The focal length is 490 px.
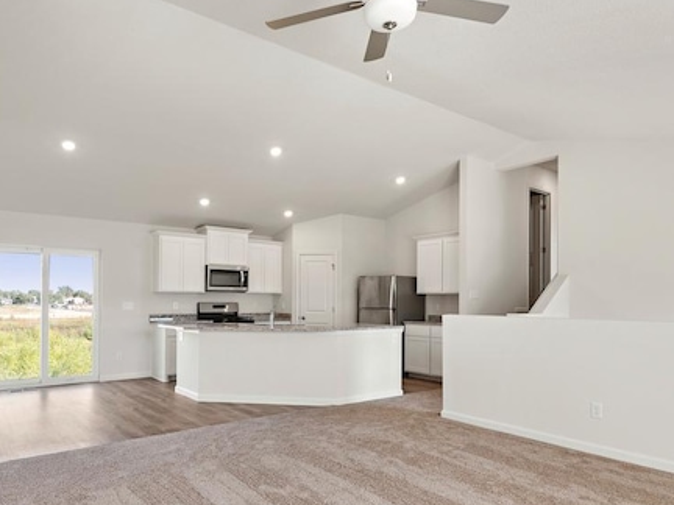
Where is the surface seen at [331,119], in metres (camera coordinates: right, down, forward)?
(-0.07, -1.36, 5.15)

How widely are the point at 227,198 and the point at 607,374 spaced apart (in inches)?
192

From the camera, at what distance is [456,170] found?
22.8 feet

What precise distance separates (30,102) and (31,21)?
1.07 metres

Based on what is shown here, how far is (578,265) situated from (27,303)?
677 centimetres

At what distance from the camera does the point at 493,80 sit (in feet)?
13.2

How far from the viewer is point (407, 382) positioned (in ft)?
23.1

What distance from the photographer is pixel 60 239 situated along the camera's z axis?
6433 millimetres

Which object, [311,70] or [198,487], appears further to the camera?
[311,70]

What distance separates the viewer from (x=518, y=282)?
23.3 feet

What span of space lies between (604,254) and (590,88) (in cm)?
218

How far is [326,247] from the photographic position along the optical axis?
8100mm

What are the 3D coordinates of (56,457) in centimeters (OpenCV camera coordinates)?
(-208, 152, 343)

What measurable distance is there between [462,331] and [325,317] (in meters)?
3.36

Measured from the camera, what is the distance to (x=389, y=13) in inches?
89.1

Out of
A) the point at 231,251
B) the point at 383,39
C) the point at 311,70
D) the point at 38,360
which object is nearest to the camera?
the point at 383,39

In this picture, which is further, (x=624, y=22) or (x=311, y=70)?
(x=311, y=70)

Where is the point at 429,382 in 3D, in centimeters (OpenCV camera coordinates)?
(132, 189, 714)

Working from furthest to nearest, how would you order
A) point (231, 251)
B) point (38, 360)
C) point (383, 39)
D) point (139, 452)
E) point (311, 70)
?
point (231, 251) > point (38, 360) > point (311, 70) > point (139, 452) > point (383, 39)

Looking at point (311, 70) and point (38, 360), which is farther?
point (38, 360)

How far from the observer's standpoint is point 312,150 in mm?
5750

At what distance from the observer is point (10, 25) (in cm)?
320

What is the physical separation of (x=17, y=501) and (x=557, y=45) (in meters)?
4.29
